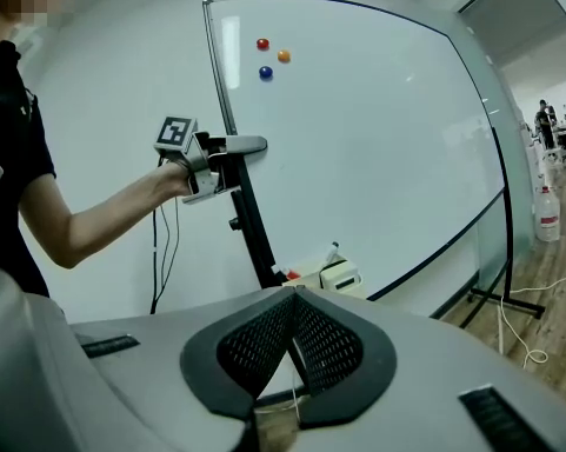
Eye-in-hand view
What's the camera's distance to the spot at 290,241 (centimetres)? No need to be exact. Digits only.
34
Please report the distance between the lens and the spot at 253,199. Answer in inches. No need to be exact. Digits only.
13
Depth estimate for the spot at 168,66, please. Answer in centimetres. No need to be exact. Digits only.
60
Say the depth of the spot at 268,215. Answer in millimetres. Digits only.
332
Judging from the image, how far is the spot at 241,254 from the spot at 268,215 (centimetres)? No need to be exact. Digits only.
46
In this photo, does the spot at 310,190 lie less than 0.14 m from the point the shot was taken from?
No.
